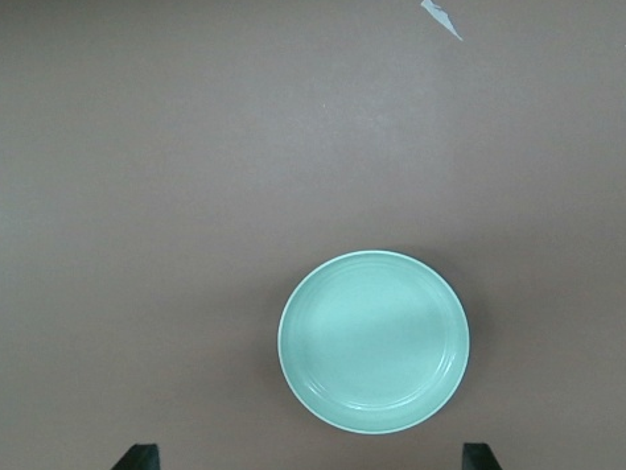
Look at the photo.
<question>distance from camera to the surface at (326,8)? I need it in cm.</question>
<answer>Depth: 51.8 cm.</answer>
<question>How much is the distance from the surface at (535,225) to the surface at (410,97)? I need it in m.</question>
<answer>Estimated: 0.184 m.</answer>
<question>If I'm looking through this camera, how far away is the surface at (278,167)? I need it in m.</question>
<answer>Somewhere near 0.538 m.</answer>
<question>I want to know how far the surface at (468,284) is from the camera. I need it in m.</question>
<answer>About 0.530 m from the camera.</answer>
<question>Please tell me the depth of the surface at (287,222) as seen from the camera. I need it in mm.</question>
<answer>Roughly 542 mm from the viewpoint.</answer>
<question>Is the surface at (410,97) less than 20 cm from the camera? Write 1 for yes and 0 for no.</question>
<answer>0</answer>
